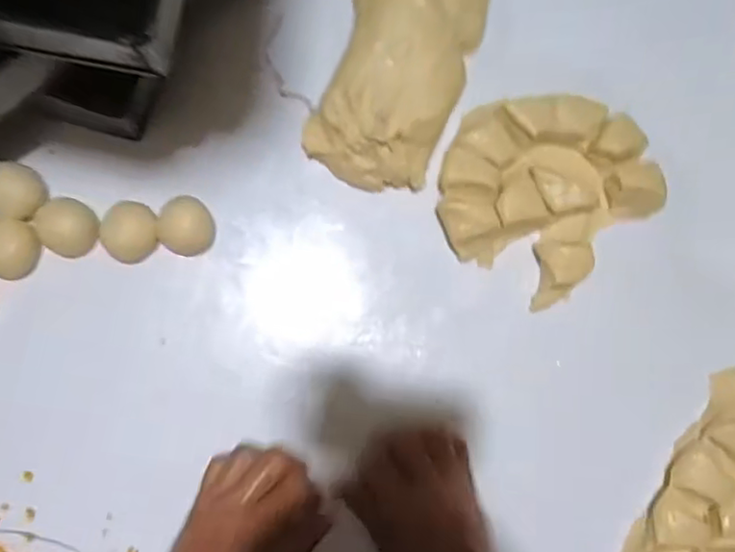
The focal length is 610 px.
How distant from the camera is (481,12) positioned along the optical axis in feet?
1.76

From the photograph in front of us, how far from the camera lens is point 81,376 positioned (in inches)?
19.48

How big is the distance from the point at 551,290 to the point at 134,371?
35.6 centimetres

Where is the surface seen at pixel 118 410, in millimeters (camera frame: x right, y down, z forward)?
(-203, 109, 497)

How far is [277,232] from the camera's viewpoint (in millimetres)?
523

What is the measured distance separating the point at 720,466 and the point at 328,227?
1.245 ft

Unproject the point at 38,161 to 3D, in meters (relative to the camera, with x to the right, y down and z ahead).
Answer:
(-0.273, -0.095, 0.501)

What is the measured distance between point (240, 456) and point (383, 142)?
27.1cm

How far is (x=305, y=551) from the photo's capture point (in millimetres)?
470

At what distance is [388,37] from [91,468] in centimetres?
42.5

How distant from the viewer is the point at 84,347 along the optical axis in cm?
49.5

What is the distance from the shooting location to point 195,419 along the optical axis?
1.668 ft

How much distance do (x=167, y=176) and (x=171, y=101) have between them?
0.06 m

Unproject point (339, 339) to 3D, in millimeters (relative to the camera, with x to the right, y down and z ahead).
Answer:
(-24, 54, 515)

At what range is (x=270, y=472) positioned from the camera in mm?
458

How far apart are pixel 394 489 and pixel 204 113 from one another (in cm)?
34.7

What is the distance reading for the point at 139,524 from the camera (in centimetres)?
48.6

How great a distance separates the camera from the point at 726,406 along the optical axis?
1.724ft
